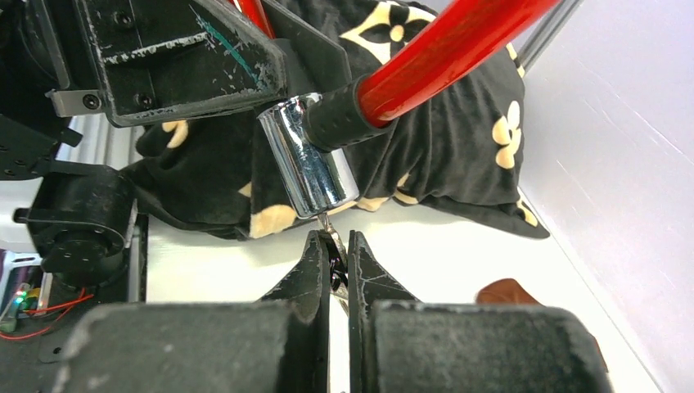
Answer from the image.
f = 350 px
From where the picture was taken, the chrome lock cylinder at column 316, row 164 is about 12.0 centimeters away.
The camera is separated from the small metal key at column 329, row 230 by 13.4 centimeters.
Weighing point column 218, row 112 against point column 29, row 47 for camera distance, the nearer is point column 218, row 112.
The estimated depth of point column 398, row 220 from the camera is 59.1 centimeters.
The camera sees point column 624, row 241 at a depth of 60.4 centimeters.
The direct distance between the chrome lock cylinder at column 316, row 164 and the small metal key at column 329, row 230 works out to 2.7 centimeters.
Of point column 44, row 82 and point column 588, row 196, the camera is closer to point column 44, row 82.
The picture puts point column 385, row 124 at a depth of 10.1 centimeters.
